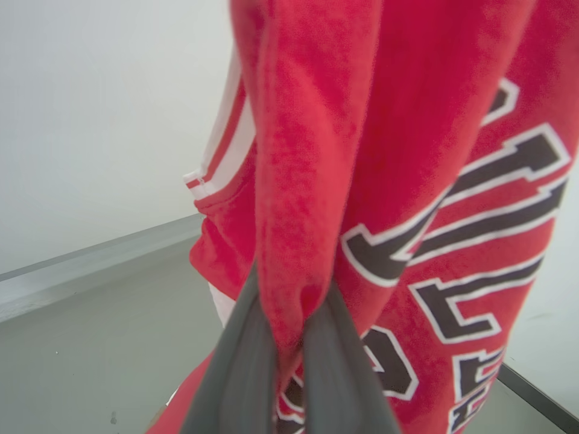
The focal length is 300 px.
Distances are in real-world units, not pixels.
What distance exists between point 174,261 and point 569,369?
2.972ft

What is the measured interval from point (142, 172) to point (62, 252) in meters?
0.270

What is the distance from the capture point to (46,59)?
1.568 feet

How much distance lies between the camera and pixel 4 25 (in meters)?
0.420

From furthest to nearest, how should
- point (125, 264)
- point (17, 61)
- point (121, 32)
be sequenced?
1. point (125, 264)
2. point (121, 32)
3. point (17, 61)

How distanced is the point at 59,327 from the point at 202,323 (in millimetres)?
293

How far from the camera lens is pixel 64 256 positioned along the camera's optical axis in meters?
0.692

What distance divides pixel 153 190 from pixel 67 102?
278 mm

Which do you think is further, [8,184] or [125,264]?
[125,264]

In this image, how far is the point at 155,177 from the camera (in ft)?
2.430

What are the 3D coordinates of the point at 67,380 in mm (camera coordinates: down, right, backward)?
(299, -405, -514)

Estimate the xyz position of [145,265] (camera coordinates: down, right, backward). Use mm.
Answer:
(129, -382, -769)

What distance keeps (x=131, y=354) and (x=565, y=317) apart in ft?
2.760

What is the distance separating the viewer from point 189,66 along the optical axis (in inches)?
25.61

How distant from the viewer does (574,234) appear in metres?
0.532

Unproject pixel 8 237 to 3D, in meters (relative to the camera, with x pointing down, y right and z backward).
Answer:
(0.042, -0.586, -0.579)

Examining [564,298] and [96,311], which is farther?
[96,311]

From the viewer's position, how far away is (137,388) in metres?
0.535

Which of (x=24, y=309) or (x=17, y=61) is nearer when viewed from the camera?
(x=17, y=61)

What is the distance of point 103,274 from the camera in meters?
0.715

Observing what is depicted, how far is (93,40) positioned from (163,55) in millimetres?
132

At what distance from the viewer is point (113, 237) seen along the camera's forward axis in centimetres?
74.6

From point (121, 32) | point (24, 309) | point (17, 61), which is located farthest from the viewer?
point (24, 309)
